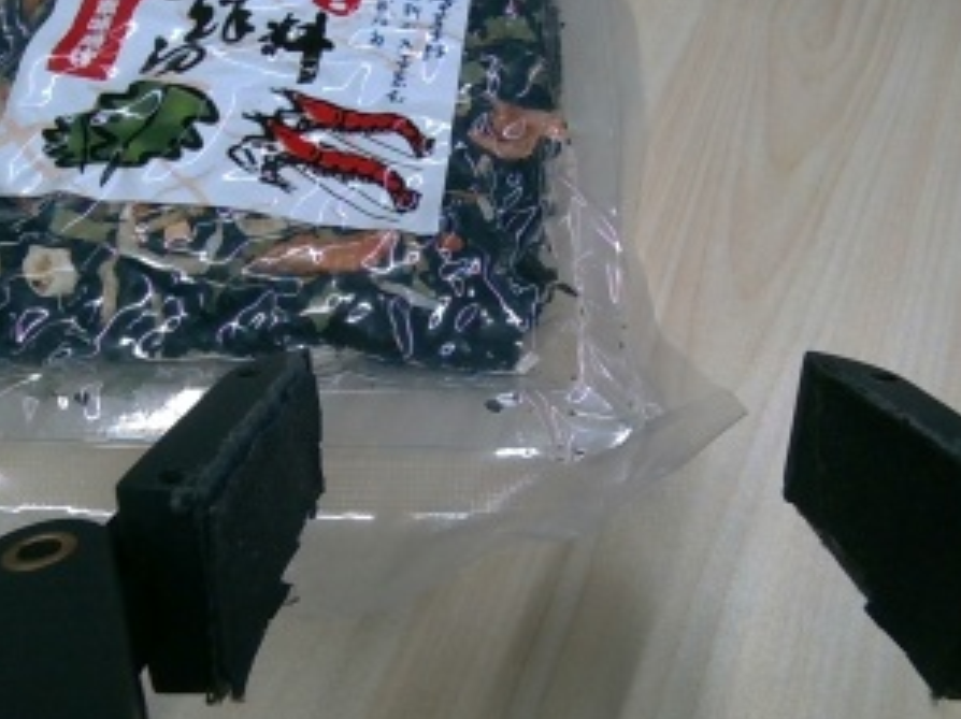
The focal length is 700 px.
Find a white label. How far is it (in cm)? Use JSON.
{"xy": [233, 72], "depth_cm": 16.5}
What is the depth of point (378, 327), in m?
0.145
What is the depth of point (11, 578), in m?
0.062
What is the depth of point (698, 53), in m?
0.202
